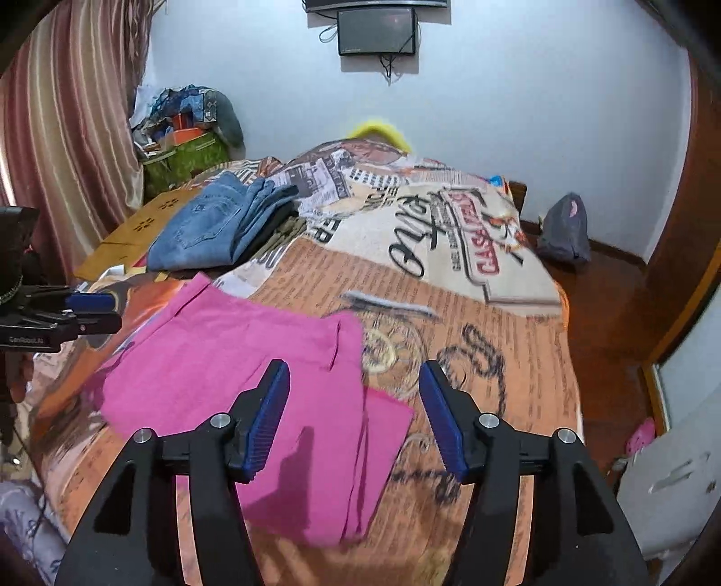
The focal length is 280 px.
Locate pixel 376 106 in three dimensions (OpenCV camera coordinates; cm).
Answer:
(13.1, -105.0, 125.3)

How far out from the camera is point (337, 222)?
0.421 meters

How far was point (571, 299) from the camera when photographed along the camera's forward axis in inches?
41.61

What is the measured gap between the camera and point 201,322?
9.41 inches

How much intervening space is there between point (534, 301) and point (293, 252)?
1.171 feet

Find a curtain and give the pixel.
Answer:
[68, 135]

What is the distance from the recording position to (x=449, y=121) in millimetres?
1203

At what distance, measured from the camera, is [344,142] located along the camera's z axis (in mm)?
768

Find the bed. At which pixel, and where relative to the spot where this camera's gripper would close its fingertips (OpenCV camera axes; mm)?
[428,342], offset (83, 11, 170)

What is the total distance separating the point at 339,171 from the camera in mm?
657

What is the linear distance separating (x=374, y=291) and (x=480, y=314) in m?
0.141

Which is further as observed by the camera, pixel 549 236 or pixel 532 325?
pixel 549 236

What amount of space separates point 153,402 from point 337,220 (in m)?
0.355

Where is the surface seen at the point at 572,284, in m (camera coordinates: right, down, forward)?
(1.156, -0.080, 1.131)

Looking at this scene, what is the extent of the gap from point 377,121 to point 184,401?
157.8 centimetres

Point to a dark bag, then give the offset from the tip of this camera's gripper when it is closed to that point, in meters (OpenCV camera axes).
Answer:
[563, 230], offset (1.119, -0.401, 1.001)

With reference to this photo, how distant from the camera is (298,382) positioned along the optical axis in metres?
0.195

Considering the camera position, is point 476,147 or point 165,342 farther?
point 476,147

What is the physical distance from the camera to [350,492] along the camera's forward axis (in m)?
0.130

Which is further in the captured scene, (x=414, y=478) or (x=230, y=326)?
(x=230, y=326)
